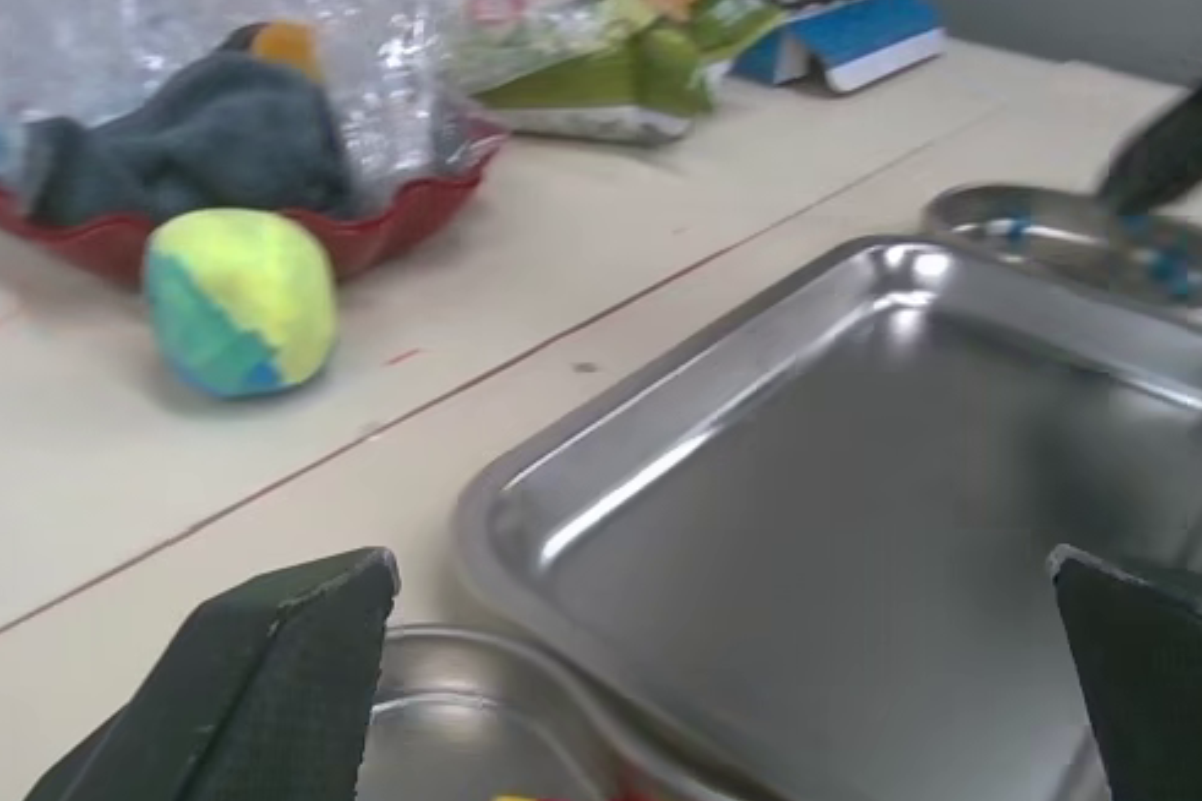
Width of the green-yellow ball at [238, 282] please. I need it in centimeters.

6.1cm

